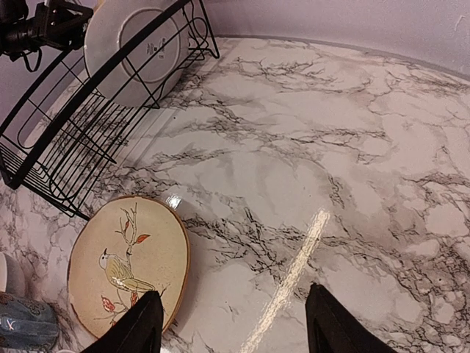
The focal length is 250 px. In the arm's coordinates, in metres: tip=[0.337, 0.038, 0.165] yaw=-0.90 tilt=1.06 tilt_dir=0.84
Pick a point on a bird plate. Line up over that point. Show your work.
Bird plate: at (131, 250)
Where the gripper would land: (279, 310)
Gap right in the picture ≈ -0.179 m
Gap up in the picture ≈ 0.073 m
Picture right, in the arm's axes = (cos(yaw), sin(yaw)) = (cos(-0.90), sin(-0.90)) = (0.622, -0.783)
Picture up, in the arm's axes = (-sin(yaw), cos(yaw)) = (0.783, 0.622)
Move = gap right × picture right + gap up × picture up = -0.179 × (0.622, -0.783) + 0.073 × (0.783, 0.622) = (-0.054, 0.186) m
Target = tip + move = (0.337, 0.038) + (-0.054, 0.186) = (0.283, 0.224) m
Length of the move = √((-0.054)² + 0.186²) = 0.194 m
Lined up to begin with (within 0.02 m)? 0.194 ≥ 0.02, so no
